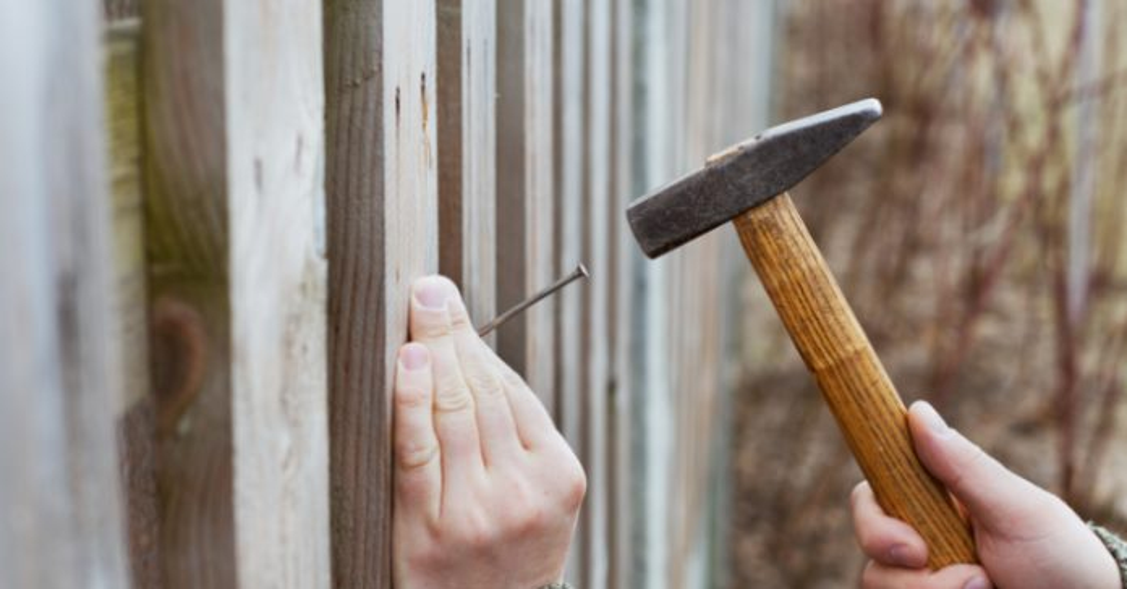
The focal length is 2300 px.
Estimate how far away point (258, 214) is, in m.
0.704
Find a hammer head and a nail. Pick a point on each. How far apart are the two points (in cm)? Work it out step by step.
Hammer head: pixel (744, 177), depth ≈ 96.2 cm
Nail: pixel (535, 300), depth ≈ 90.0 cm
Gap in the image plane ≈ 10.1 cm
Depth gap = 96.2 - 90.0 = 6.2 cm
Distance = √(gap in the image plane² + depth gap²) = √(10.1² + 6.2²) = 11.9 cm
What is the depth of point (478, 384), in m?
0.858
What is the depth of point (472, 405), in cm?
85.1
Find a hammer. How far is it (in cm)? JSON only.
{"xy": [812, 303], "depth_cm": 98.1}
